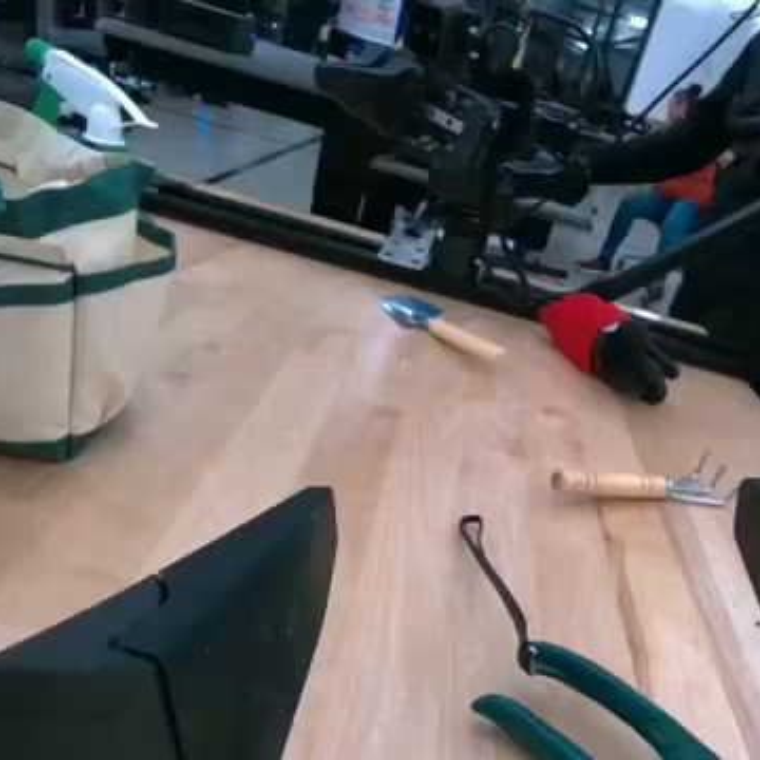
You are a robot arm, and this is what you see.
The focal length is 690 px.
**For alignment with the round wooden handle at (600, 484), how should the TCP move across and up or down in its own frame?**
Right: 7.7 cm; down: 16.0 cm

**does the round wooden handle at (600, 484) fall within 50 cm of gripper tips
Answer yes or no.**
Yes

